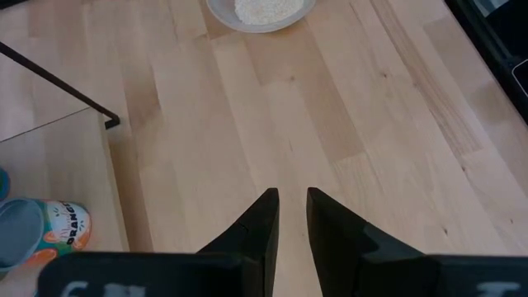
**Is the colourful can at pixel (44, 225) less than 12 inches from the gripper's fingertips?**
Yes.

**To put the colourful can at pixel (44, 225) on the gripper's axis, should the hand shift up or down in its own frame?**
Down.

